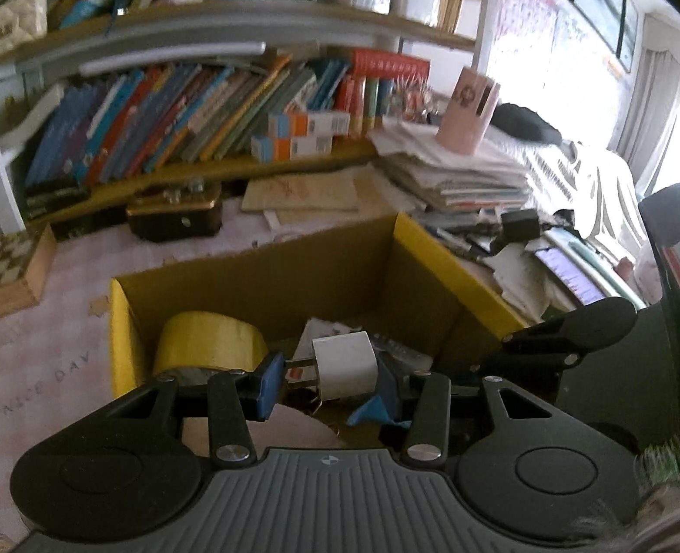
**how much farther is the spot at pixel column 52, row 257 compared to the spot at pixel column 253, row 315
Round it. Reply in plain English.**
The depth of the spot at pixel column 52, row 257 exceeds that of the spot at pixel column 253, row 315 by 9 cm.

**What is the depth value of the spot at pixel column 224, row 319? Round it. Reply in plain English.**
The scene depth at the spot at pixel column 224, row 319 is 21 cm.

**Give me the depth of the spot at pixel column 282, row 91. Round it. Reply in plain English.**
The camera is separated from the spot at pixel column 282, row 91 by 52 cm.

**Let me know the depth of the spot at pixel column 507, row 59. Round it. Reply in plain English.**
In camera coordinates, the spot at pixel column 507, row 59 has a depth of 95 cm.

